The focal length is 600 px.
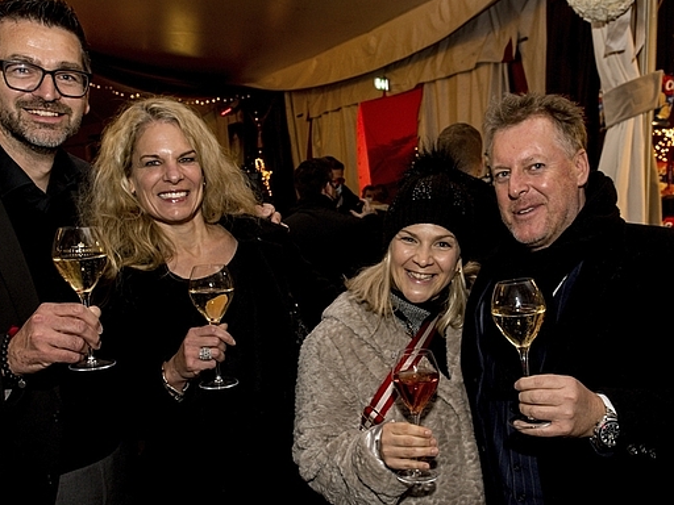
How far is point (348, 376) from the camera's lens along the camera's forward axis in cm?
167

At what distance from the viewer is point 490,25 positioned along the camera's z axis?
5.89m

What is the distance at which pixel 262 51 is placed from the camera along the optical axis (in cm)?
796

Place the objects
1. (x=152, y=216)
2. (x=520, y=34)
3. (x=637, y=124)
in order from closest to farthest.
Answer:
(x=152, y=216) → (x=637, y=124) → (x=520, y=34)

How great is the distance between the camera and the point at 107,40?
7028 millimetres

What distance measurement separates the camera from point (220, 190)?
217 cm

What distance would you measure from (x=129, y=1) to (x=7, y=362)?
500 centimetres

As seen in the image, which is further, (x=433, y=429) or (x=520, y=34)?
(x=520, y=34)

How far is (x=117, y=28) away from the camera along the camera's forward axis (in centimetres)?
652

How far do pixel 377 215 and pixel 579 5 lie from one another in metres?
1.81

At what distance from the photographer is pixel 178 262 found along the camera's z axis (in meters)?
2.04

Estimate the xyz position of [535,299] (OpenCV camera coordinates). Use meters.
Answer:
(0.46, 0.11, 1.37)

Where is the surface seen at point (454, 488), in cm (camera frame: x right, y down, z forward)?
(32, 65, 163)

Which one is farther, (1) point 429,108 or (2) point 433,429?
(1) point 429,108

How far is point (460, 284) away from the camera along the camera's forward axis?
1.91 metres

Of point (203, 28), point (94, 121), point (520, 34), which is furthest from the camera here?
point (94, 121)

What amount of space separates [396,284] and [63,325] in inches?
37.3

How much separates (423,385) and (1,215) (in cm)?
122

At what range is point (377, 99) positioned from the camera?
789cm

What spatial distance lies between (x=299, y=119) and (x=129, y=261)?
8.23 m

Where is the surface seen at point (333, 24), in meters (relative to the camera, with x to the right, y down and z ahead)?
(-0.03, -2.53, 6.71)

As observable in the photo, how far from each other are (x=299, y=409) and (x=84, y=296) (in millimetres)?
651

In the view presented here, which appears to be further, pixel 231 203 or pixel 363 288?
pixel 231 203
